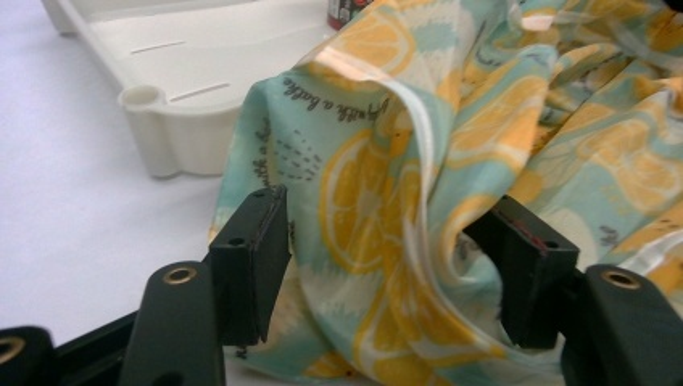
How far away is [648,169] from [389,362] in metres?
0.137

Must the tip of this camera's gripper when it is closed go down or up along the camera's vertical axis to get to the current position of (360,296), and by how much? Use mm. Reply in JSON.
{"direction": "down", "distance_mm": 22}

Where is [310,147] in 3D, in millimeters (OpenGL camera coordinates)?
(-9, 13, -102)

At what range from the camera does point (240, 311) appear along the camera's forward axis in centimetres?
7.1

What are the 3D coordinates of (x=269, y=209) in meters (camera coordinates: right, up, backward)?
(-0.017, -0.004, -0.082)

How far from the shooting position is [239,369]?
98 mm

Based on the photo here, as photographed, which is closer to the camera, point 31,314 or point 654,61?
point 31,314

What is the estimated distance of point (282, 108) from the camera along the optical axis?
0.344 feet

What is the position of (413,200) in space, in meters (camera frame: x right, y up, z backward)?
(0.017, -0.002, -0.083)

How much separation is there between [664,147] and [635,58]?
0.132 meters

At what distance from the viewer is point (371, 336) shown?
95 mm

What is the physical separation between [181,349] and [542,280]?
64 millimetres

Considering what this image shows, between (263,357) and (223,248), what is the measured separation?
0.041m

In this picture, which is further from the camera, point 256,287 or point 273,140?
point 273,140

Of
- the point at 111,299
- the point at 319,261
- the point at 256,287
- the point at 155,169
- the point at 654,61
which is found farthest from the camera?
the point at 654,61

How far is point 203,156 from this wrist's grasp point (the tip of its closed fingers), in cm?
7.9

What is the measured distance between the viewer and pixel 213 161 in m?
0.151

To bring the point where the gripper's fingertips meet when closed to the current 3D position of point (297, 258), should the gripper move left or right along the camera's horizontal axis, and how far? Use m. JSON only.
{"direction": "left", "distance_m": 0.021}

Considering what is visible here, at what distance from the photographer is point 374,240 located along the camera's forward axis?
4.10 inches

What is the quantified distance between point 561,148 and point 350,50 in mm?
111

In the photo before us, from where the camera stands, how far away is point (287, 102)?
0.346 feet

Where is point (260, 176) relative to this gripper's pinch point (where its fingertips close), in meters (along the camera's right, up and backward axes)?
(-0.036, 0.013, -0.002)

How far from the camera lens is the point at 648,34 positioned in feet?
0.785

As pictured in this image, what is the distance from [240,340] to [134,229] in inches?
3.51

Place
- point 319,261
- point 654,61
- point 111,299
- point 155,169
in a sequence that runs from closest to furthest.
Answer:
point 319,261, point 111,299, point 155,169, point 654,61

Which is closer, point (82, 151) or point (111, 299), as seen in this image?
point (111, 299)

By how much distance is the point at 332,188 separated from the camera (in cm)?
10.1
